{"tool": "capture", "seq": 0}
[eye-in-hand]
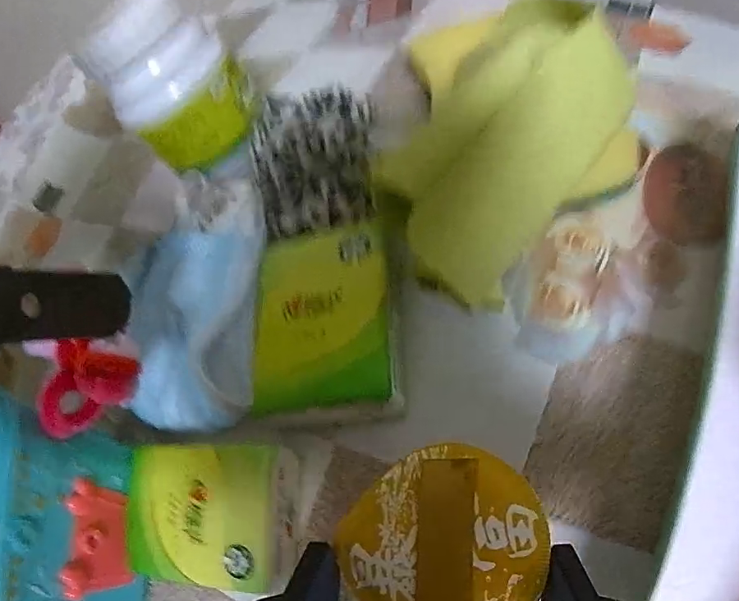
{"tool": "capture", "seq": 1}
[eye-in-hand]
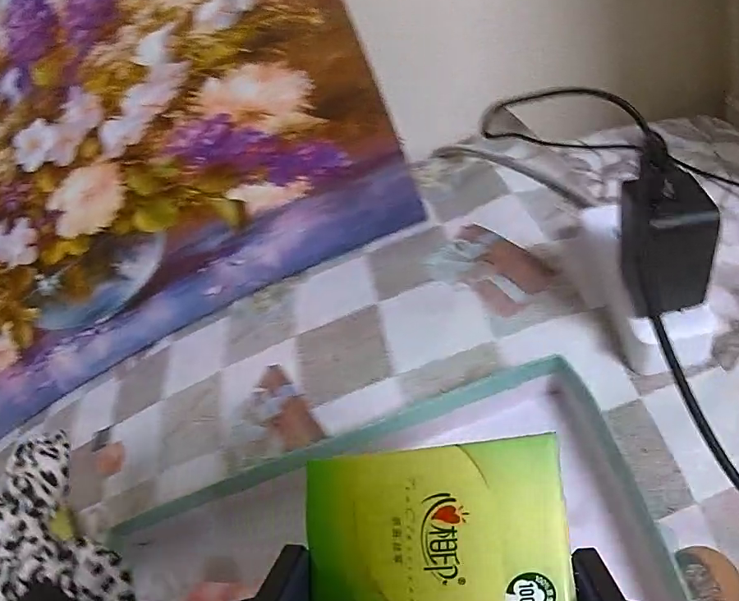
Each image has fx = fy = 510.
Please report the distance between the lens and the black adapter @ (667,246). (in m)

0.196 m or so.

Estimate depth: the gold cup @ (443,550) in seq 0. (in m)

0.101 m.

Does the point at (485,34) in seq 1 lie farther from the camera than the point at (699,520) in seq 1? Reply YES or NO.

YES

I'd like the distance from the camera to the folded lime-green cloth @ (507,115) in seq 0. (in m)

The depth is 0.128 m.

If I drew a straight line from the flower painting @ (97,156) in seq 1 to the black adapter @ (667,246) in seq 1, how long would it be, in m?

About 0.390 m, straight-line.

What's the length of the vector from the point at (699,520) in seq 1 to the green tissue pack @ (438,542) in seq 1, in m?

Roughly 0.165 m.

